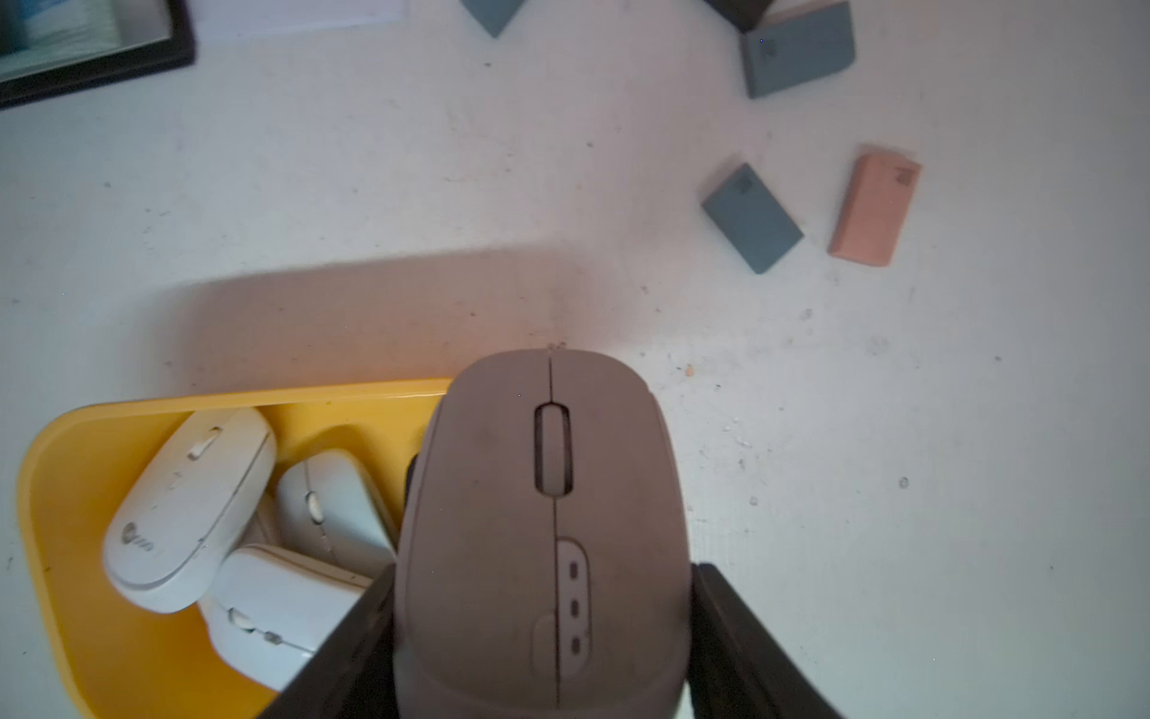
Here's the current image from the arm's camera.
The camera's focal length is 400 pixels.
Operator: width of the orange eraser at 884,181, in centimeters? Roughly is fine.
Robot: 3 cm.
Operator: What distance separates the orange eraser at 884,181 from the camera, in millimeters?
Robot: 198 mm.
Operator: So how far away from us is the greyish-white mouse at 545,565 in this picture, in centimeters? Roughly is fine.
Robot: 8 cm.
